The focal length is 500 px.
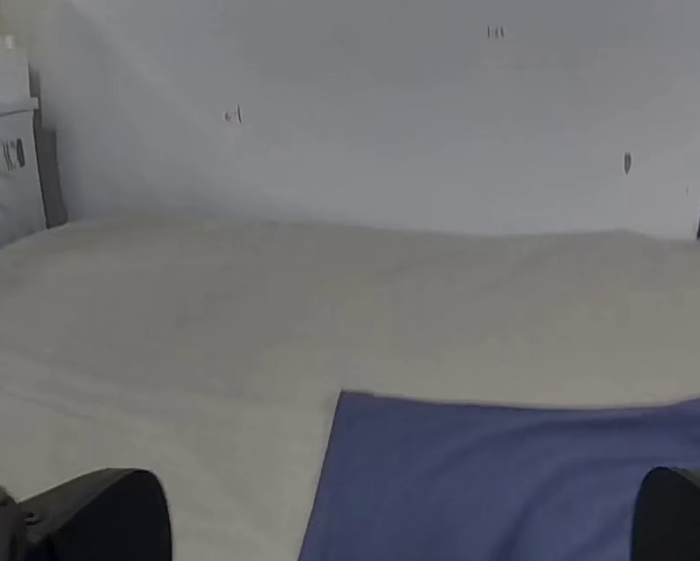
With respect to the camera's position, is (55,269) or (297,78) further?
(297,78)

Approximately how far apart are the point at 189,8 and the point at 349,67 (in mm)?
466

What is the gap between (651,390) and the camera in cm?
51.8

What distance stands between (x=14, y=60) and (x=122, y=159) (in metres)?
0.448

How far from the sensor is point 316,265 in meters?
0.942

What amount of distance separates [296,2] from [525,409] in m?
1.039

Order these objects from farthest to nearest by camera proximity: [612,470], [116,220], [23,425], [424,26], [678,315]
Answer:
1. [116,220]
2. [424,26]
3. [678,315]
4. [23,425]
5. [612,470]

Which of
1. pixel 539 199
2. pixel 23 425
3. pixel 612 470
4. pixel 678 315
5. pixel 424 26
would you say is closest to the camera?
pixel 612 470

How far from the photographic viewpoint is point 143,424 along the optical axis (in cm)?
50.9

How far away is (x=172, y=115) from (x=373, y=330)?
90.9 centimetres

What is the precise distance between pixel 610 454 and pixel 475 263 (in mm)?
551

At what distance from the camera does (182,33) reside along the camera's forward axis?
1.158 m

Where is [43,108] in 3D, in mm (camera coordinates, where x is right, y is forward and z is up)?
(-977, 1331, 510)

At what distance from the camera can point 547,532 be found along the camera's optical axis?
36.3 centimetres

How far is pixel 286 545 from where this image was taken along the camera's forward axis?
0.375 metres

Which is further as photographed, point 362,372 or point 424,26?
point 424,26

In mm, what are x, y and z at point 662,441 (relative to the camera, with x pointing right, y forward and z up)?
(314, 430, -173)

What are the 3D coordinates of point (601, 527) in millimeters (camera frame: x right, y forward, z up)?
(206, 357, -215)

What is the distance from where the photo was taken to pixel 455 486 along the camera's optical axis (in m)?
0.422

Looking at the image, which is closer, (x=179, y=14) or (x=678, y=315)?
(x=678, y=315)

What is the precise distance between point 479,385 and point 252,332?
0.320 meters

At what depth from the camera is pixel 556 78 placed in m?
1.023

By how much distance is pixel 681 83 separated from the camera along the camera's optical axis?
95.2 centimetres
